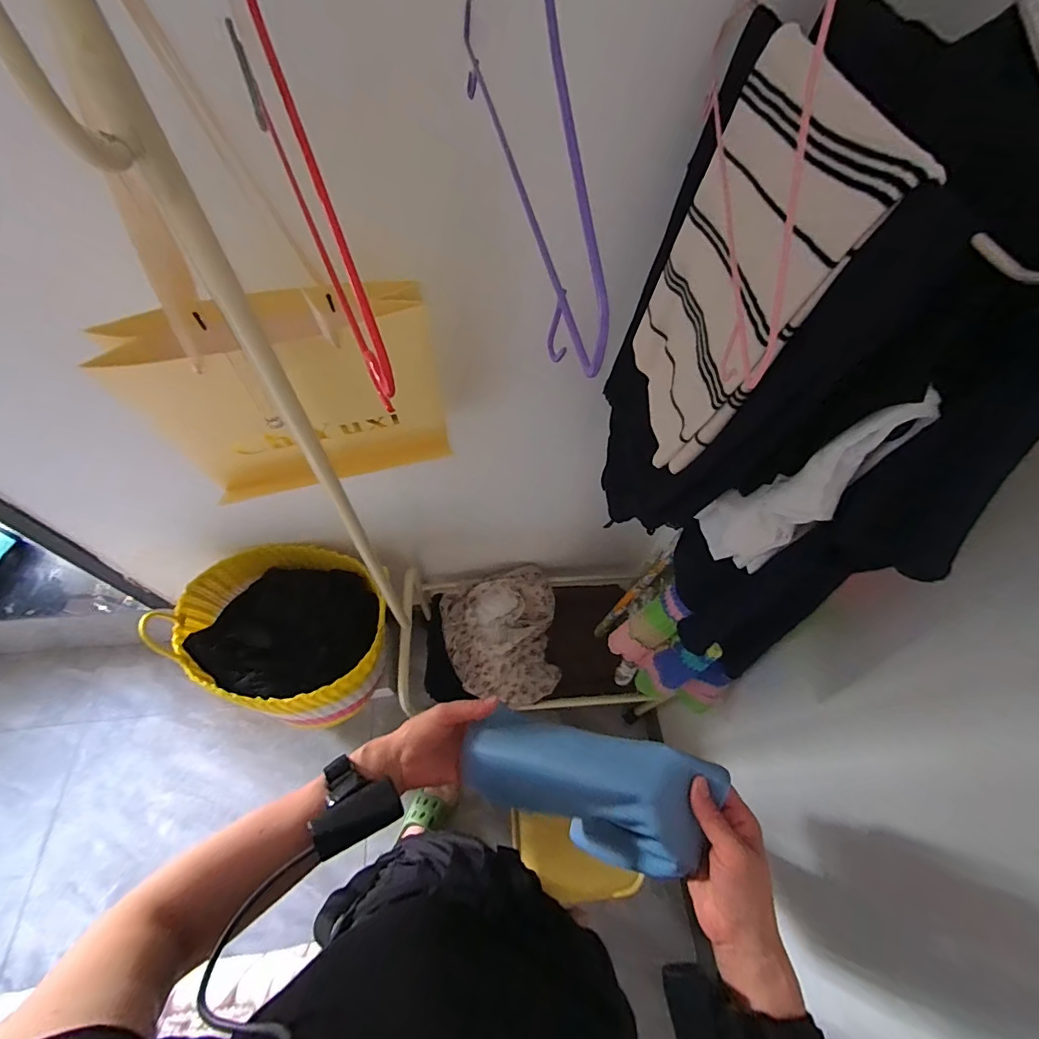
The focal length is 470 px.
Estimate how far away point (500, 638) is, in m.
1.18
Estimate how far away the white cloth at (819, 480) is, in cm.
44.3
